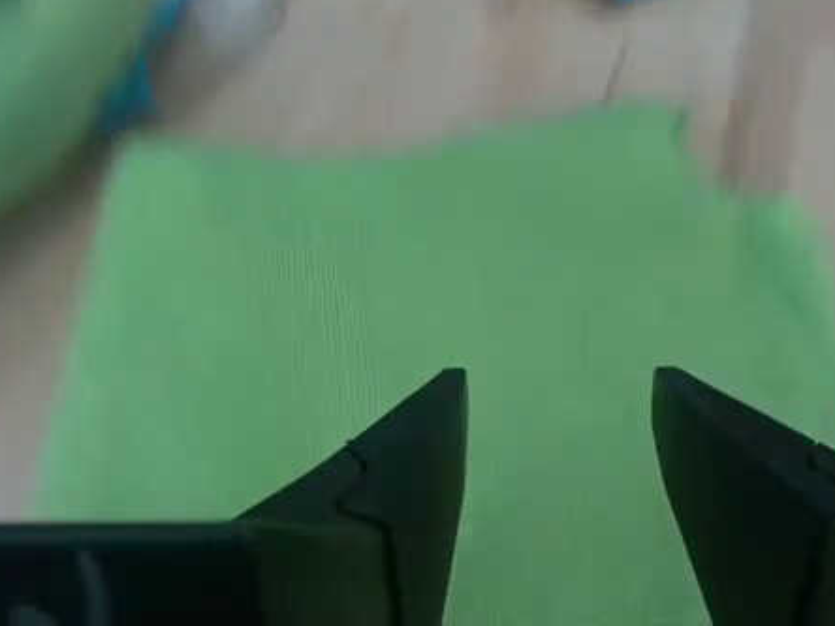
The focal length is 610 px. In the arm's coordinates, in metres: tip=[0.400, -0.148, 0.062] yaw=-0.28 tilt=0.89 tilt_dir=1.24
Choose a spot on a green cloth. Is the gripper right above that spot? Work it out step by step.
Green cloth: at (529, 252)
Where the gripper would land: (529, 486)
Error right in the picture: about 0.001 m
Error up in the picture: about 0.075 m
Picture right, in the arm's axes = (cos(yaw), sin(yaw)) = (cos(-0.28), sin(-0.28)) = (0.961, -0.276)
Picture up, in the arm's axes = (-sin(yaw), cos(yaw)) = (0.276, 0.961)
Move = error right * picture right + error up * picture up = 0.001 * (0.961, -0.276) + 0.075 * (0.276, 0.961) = (0.022, 0.072) m
Goal = tip + move = (0.400, -0.148) + (0.022, 0.072) = (0.422, -0.076) m
Length of the move = sqrt(0.022^2 + 0.072^2) = 0.075 m
Lined up (within 0.02 m)? 0.075 >= 0.02, so no
